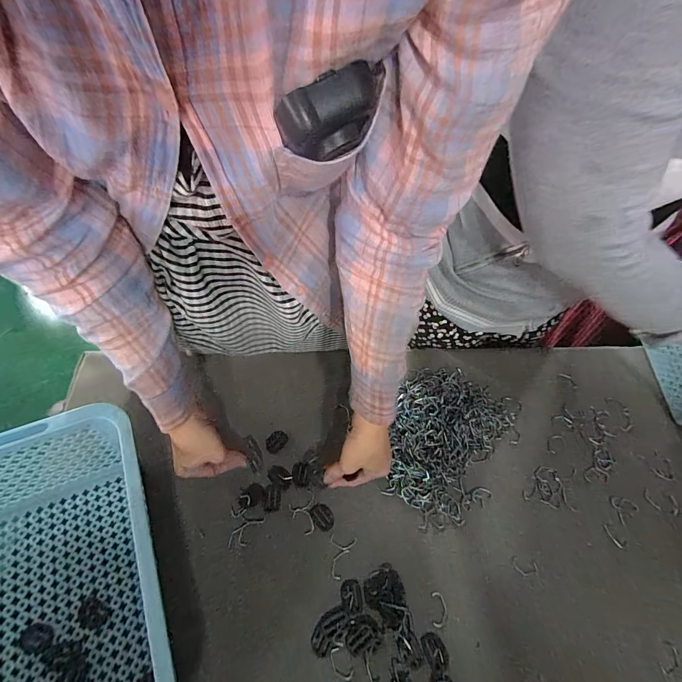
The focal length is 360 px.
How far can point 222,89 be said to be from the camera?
179 mm

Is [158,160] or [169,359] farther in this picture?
[169,359]

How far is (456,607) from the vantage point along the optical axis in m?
0.435

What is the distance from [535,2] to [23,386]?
1.919 metres

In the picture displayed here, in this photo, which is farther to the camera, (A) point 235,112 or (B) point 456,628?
(B) point 456,628

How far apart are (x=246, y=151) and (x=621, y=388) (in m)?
0.721

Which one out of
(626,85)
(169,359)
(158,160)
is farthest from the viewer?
(169,359)

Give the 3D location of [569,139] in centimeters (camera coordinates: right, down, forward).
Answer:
(16.8, -14.8, 27.7)

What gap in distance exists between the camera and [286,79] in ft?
0.565

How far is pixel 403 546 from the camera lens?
0.467 metres

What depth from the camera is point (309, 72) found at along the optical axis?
166 mm

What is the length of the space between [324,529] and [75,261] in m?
0.408

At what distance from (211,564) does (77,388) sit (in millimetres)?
342

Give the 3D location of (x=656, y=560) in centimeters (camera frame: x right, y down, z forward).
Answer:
(42.3, 29.6, 48.7)

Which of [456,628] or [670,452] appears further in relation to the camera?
[670,452]

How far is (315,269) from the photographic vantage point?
0.363m

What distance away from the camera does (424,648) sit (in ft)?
1.341

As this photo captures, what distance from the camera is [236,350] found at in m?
0.454

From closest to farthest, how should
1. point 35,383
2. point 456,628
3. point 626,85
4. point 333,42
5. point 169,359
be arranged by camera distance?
point 333,42 < point 626,85 < point 169,359 < point 456,628 < point 35,383

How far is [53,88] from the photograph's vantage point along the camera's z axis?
17.4 centimetres

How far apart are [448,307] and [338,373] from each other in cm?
20.4

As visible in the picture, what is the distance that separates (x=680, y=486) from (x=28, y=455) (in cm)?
87.6

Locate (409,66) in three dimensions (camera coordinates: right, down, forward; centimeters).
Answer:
(3.4, -13.9, 18.9)
